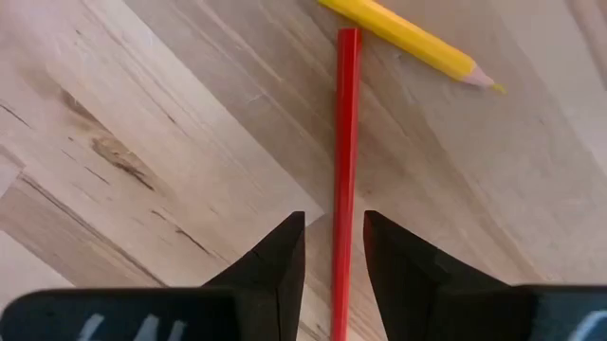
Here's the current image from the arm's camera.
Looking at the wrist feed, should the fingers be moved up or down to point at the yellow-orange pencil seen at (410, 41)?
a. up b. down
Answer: a. up
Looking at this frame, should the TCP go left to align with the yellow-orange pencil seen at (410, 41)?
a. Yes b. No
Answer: b. No
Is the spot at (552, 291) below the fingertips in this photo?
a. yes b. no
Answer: a. yes
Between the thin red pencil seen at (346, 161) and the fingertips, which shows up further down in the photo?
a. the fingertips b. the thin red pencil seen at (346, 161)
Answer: a. the fingertips
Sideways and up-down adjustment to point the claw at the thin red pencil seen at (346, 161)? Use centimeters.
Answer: 0.3 cm right and 1.9 cm up
